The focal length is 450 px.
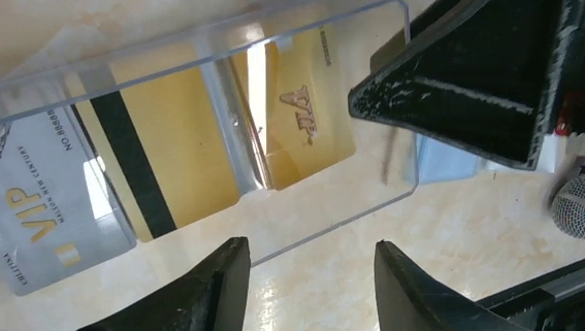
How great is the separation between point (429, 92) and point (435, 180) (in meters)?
0.145

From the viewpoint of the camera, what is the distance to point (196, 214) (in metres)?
0.232

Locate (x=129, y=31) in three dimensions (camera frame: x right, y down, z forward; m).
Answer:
(-0.070, -0.058, 0.199)

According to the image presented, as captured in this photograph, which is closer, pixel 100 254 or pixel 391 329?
pixel 391 329

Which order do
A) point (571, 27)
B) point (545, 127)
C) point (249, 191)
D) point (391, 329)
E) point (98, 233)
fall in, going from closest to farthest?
point (391, 329), point (571, 27), point (545, 127), point (98, 233), point (249, 191)

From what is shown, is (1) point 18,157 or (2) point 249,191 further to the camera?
(2) point 249,191

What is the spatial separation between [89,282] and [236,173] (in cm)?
9.4

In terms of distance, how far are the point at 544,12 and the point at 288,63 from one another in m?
0.115

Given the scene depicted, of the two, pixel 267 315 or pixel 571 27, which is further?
pixel 267 315

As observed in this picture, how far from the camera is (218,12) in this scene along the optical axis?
21.3 centimetres

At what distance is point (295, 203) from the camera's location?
0.270 meters

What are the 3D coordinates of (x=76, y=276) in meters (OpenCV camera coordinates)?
(-0.109, 0.057, 0.225)

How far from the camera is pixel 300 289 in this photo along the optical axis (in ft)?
0.974

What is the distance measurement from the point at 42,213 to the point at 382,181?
7.70 inches

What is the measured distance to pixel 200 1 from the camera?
0.681 ft

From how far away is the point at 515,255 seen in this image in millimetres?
403

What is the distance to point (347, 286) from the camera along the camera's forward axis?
31.5 centimetres

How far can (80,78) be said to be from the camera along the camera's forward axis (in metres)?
0.197

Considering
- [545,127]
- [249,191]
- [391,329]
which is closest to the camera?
[391,329]

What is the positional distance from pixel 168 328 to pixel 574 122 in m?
0.147

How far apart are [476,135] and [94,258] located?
0.592ft

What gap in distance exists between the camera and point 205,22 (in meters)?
0.211

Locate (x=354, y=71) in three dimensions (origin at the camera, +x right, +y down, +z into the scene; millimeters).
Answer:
(35, -53, 256)
